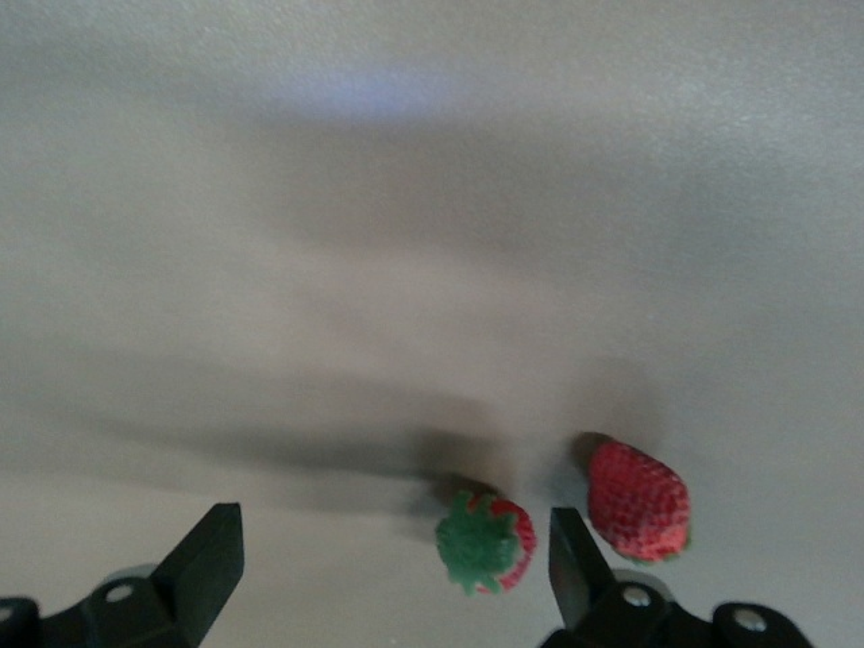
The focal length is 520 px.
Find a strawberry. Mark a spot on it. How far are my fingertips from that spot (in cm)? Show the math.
Where the fingertips would meet: pixel (401, 516), depth ≈ 16.4 cm
Strawberry: pixel (637, 496), depth ≈ 15.2 cm
Forward = object depth - fingertip depth = 15.2 - 16.4 = -1.2 cm
Right of the fingertips ≈ 7.0 cm
Down from the fingertips ≈ -1.0 cm
Total distance = √(forward² + right² + down²) = √((-1.2)² + 7.0² + (-1.0)²) = 7.2 cm
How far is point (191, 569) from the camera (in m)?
0.12
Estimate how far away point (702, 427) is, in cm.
16.9
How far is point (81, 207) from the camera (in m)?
0.13
